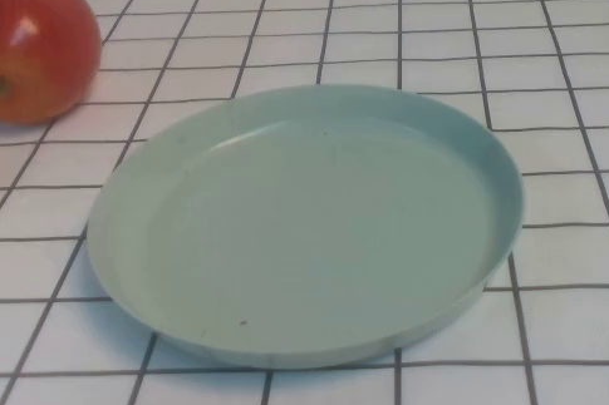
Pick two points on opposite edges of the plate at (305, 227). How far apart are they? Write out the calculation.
Actual span ≈ 18.7 cm
Edges: (88, 227), (519, 227)
Apparent span = 519 - 88 = 431 px
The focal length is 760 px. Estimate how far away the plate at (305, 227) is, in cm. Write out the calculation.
Distance from the camera = focal length × actual span / apparent span = 760 × 18.7 / 431 = 33.0 cm
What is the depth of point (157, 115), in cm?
45.1
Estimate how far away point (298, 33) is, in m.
0.533
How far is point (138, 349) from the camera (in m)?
0.306
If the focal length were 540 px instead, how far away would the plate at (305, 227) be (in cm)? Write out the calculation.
Distance from the camera = focal length × actual span / apparent span = 540 × 18.7 / 431 = 23.4 cm
